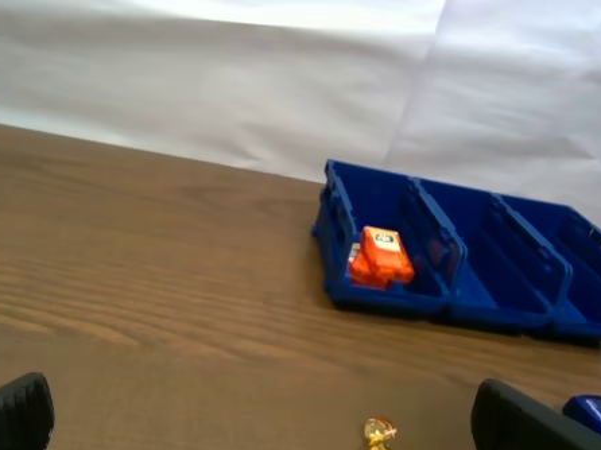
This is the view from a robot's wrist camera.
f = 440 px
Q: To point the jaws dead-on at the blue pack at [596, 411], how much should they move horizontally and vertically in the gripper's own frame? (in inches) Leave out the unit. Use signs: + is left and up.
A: -9.3, -6.8
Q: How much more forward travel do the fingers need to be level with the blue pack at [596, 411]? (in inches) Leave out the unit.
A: 6.7
